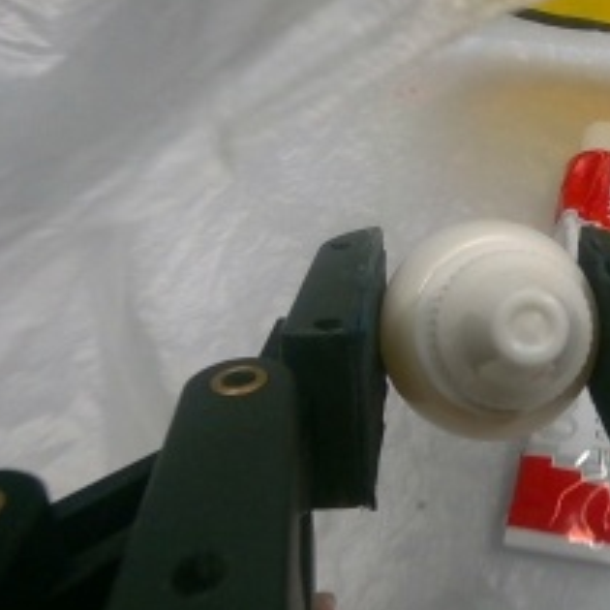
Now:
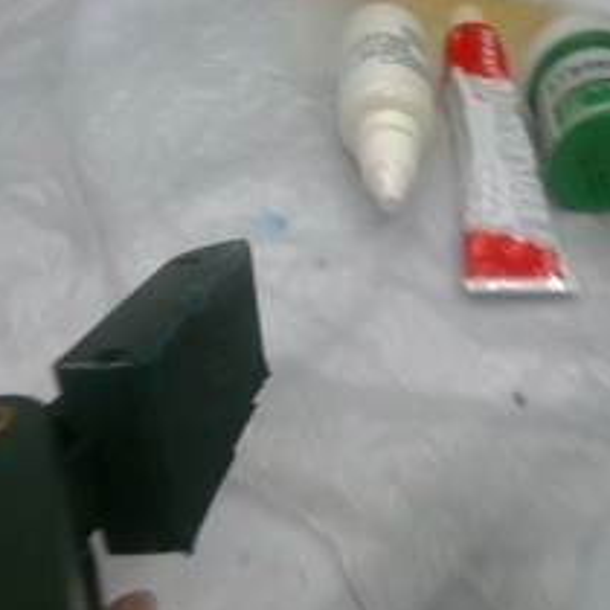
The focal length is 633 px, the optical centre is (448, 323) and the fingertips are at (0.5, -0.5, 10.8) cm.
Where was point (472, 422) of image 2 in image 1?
out of view
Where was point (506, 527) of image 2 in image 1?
out of view
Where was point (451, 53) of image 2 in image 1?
[569, 191]
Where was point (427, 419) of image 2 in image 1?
out of view
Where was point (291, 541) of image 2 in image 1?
out of view
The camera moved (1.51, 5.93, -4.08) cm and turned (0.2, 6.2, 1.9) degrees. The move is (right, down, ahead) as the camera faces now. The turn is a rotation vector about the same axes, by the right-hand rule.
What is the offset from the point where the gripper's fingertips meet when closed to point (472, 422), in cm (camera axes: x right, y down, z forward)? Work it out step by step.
Match in image 1: out of view, so can't triangulate
Depth ≈ 15.9 cm
Right of the camera = (x - centre x) · depth / focal length = (472 - 448) · 15.9 / 633 = 0.6 cm
Down from the camera = (y - centre y) · depth / focal length = (422 - 323) · 15.9 / 633 = 2.5 cm
From the fingertips = (right, down, depth) - fingertips = (0.6, 2.5, 15.9) - (0.5, -0.5, 10.8) = (0.1, 3.0, 5.1) cm
If I closed now, would that point be between the fingertips? no
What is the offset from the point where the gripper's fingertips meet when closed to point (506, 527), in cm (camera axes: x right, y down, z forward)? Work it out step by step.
Match in image 1: out of view, so can't triangulate
Depth ≈ 14.5 cm
Right of the camera = (x - centre x) · depth / focal length = (506 - 448) · 14.5 / 633 = 1.3 cm
Down from the camera = (y - centre y) · depth / focal length = (527 - 323) · 14.5 / 633 = 4.7 cm
From the fingertips = (right, down, depth) - fingertips = (1.3, 4.7, 14.5) - (0.5, -0.5, 10.8) = (0.8, 5.2, 3.7) cm
If I closed now, would that point be between the fingertips? no
